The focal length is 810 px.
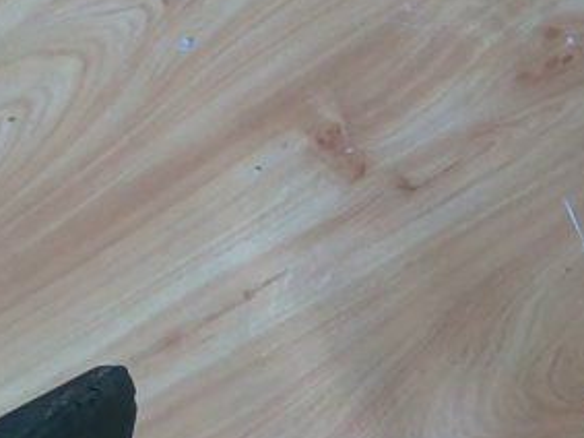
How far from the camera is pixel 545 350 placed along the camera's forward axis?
288 millimetres

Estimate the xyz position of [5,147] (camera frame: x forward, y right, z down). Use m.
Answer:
(0.369, -0.125, -0.030)

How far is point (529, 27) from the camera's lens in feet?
1.00

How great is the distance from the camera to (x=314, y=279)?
318 millimetres

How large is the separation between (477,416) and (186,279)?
0.13 m

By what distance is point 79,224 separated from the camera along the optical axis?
354mm

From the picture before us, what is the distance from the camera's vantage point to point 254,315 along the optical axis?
1.064 feet

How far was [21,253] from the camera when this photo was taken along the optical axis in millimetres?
361

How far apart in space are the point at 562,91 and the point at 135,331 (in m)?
0.20

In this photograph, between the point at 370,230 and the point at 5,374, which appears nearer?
the point at 370,230

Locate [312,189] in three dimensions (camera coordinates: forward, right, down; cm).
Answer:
(32.3, 0.9, -1.1)

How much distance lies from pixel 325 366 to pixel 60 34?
0.19 metres

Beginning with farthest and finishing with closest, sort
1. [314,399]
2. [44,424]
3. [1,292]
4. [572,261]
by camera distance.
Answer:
[1,292], [314,399], [572,261], [44,424]

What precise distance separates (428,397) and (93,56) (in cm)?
20.2

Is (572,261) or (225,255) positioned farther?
(225,255)

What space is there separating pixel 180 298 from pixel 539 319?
0.14 metres

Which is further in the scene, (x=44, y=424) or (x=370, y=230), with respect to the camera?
(x=370, y=230)

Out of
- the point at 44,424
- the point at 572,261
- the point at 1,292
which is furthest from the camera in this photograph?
the point at 1,292

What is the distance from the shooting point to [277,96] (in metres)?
0.33

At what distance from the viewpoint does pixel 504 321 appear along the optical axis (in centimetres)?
29.4

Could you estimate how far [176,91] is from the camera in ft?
1.14

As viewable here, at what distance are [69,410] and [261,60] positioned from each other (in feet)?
0.77

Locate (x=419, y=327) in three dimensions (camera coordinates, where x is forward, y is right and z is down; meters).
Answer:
(0.303, 0.049, 0.041)
